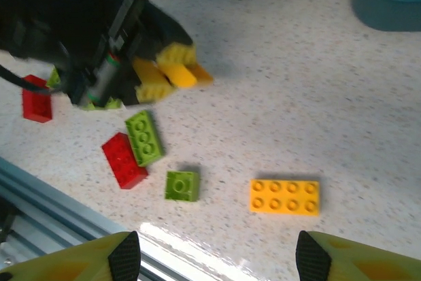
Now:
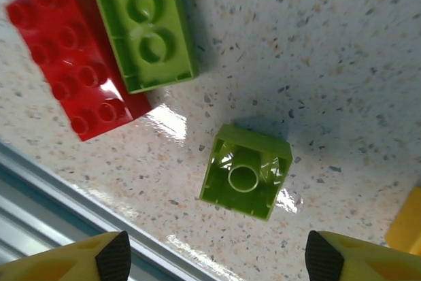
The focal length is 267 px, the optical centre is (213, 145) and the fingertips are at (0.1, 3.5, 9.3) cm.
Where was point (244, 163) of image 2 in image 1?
[179, 179]
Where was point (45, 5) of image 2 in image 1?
[113, 142]
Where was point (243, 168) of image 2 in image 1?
[179, 181]
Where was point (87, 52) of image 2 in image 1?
[125, 153]
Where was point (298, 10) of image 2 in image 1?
[193, 128]
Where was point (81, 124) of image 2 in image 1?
[121, 180]
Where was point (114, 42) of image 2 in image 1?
[133, 150]
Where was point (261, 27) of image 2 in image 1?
[183, 136]
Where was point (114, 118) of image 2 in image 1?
[132, 174]
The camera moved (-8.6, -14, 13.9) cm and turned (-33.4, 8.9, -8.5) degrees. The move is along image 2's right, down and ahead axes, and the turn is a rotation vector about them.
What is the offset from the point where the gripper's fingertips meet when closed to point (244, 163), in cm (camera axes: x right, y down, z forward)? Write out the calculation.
Same point in image 1: (179, 179)
Lens distortion: small
With the camera's turn undone = (179, 179) rotated by (33.4, -8.9, 8.5) degrees = (136, 2)
Parallax in y = 2 - 163 = -161 px
Pixels from centre = 2 - 145 = -143 px
Depth = (focal length * move down - pixels from centre * move ahead) / parallax = (267 * (-14) - (-143) * 13.9) / (-161) = (-3738 - (-1987.7)) / (-161) = -1750.3 / (-161) = 10.9 cm
Right of the camera = (x - centre x) * depth / focal length = (244 - 213) * 10.9 / 267 = 1.3 cm
Down from the camera = (y - centre y) * depth / focal length = (163 - 145) * 10.9 / 267 = 0.7 cm
From the fingertips = (right, down, depth) - fingertips = (1.3, 0.7, 10.9) - (0.1, 3.5, 9.3) = (1.2, -2.8, 1.6) cm
Would the fingertips close on that exact spot? no
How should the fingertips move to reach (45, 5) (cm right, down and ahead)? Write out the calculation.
Same point in image 1: (113, 142)
Lens distortion: small
With the camera's turn undone = (113, 142) rotated by (33.4, -8.9, 8.5) degrees = (46, -70)
Parallax in y = -70 - 5 = -75 px
Pixels from centre = -70 - 145 = -215 px
Depth = (focal length * move down - pixels from centre * move ahead) / parallax = (267 * (-14) - (-215) * 13.9) / (-75) = (-3738 - (-2988.5)) / (-75) = -749.5 / (-75) = 10.0 cm
Right of the camera = (x - centre x) * depth / focal length = (45 - 213) * 10.0 / 267 = -6.3 cm
Down from the camera = (y - centre y) * depth / focal length = (5 - 145) * 10.0 / 267 = -5.2 cm
From the fingertips = (right, down, depth) - fingertips = (-6.3, -5.2, 10.0) - (0.1, 3.5, 9.3) = (-6.4, -8.7, 0.7) cm
Would the fingertips close on that exact spot? no
